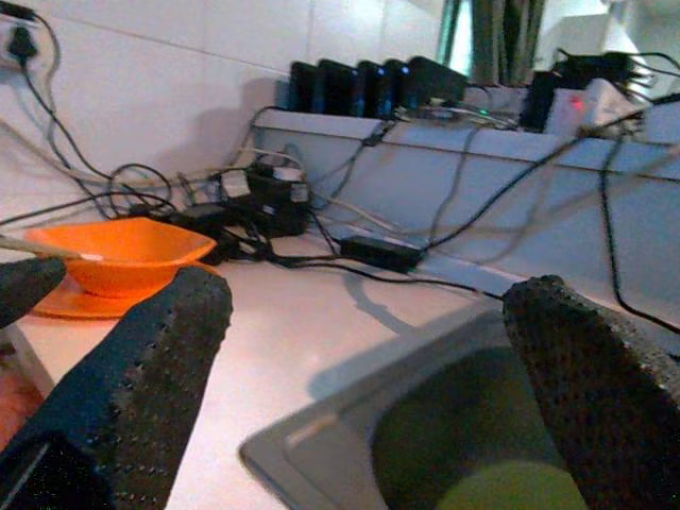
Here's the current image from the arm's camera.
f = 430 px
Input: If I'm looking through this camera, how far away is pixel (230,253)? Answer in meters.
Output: I'd estimate 0.634 m.
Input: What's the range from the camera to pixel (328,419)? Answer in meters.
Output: Close to 0.319 m.
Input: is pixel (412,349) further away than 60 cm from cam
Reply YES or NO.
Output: NO
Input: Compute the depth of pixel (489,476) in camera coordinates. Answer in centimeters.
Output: Close to 47.5 cm.
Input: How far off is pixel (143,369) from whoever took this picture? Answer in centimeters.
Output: 6.2 cm or so.
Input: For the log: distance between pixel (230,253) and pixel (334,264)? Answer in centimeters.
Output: I'd say 15.6 cm.
